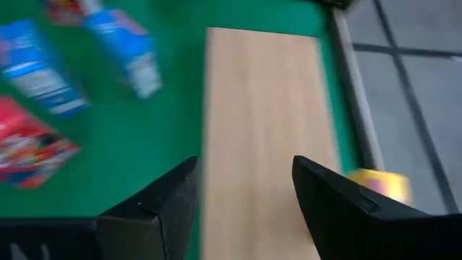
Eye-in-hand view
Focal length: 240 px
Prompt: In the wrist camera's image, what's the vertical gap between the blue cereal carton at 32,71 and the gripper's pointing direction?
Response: Up: 25 millimeters.

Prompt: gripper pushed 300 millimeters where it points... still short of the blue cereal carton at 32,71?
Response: No.

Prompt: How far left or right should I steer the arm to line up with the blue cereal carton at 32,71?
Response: Left: 230 millimeters.

